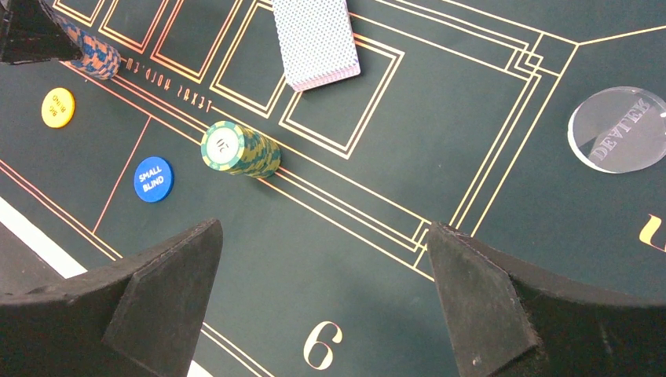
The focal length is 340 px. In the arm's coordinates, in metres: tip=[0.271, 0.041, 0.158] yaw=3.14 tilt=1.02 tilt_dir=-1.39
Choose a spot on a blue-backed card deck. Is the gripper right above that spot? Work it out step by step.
Blue-backed card deck: at (314, 38)
Where the gripper would land: (376, 228)
Offset right in the picture ≈ -0.045 m
Offset up in the picture ≈ 0.164 m
Picture right, in the arm's axes = (cos(yaw), sin(yaw)) = (cos(3.14), sin(3.14)) = (-1.000, 0.002)
Picture up, in the arm's axes = (-sin(yaw), cos(yaw)) = (-0.002, -1.000)
Move = offset right × picture right + offset up × picture up = -0.045 × (-1.000, 0.002) + 0.164 × (-0.002, -1.000) = (0.045, -0.164) m
Goal = tip + move = (0.271, 0.041) + (0.045, -0.164) = (0.316, -0.123) m
Length of the move = √(0.045² + (-0.164)²) = 0.170 m
Lined up (within 0.02 m)? 0.170 ≥ 0.02, so no
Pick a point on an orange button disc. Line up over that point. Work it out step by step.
Orange button disc: at (58, 106)
Where the gripper would land: (376, 228)
Offset right in the picture ≈ -0.382 m
Offset up in the picture ≈ 0.146 m
Picture right, in the arm's axes = (cos(yaw), sin(yaw)) = (cos(3.14), sin(3.14)) = (-1.000, 0.002)
Picture up, in the arm's axes = (-sin(yaw), cos(yaw)) = (-0.002, -1.000)
Move = offset right × picture right + offset up × picture up = -0.382 × (-1.000, 0.002) + 0.146 × (-0.002, -1.000) = (0.382, -0.147) m
Goal = tip + move = (0.271, 0.041) + (0.382, -0.147) = (0.653, -0.106) m
Length of the move = √(0.382² + (-0.147)²) = 0.409 m
Lined up before the move (within 0.02 m)? 0.409 ≥ 0.02, so no
